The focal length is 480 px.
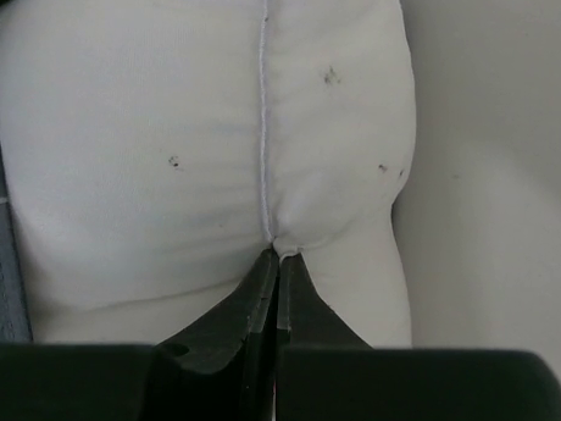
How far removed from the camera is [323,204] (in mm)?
143

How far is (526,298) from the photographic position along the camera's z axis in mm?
181

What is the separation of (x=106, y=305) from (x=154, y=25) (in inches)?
3.14

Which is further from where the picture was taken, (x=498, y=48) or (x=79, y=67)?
(x=498, y=48)

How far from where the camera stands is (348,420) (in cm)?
3.0

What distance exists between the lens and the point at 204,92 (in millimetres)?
126

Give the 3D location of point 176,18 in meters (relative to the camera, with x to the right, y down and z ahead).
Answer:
(-0.027, -0.050, 0.124)

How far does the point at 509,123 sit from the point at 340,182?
80 millimetres

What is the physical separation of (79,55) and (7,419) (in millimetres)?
113

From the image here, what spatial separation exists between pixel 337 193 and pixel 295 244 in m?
0.02

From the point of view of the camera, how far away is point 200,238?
13.5 centimetres

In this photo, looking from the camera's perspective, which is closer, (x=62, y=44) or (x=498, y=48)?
(x=62, y=44)

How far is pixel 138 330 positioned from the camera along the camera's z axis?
0.14 meters

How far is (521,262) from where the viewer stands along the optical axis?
181mm

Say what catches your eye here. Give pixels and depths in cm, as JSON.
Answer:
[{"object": "pillow", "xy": [205, 118], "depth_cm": 12.7}]

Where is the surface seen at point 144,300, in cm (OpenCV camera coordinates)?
(-3.9, 2.6, 14.2)

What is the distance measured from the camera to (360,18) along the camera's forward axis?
139 millimetres

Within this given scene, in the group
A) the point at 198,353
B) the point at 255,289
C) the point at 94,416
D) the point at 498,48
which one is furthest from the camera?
the point at 498,48
